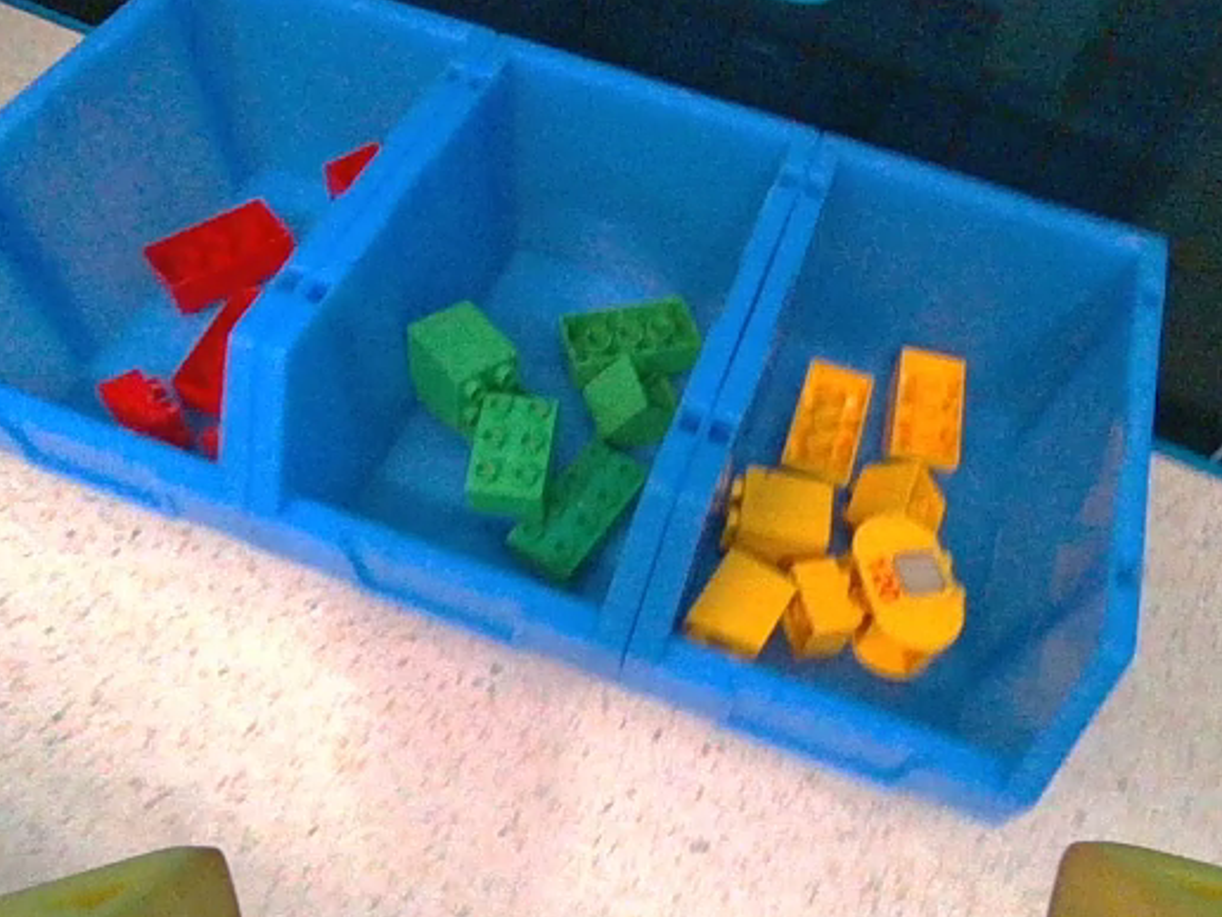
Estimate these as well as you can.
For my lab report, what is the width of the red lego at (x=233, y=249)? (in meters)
The breadth of the red lego at (x=233, y=249) is about 0.036 m.
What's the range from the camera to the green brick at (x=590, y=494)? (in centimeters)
From the viewpoint of this photo, the green brick at (x=590, y=494) is 40.5 cm away.
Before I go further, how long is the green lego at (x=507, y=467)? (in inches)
Judging from the image, the green lego at (x=507, y=467) is about 2.1 in long.
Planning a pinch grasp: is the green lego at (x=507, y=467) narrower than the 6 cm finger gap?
yes
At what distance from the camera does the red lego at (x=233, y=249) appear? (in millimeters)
The red lego at (x=233, y=249) is at a depth of 456 mm.
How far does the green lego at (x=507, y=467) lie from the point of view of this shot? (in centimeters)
Relative to the camera, the green lego at (x=507, y=467) sits at a depth of 37.9 cm.
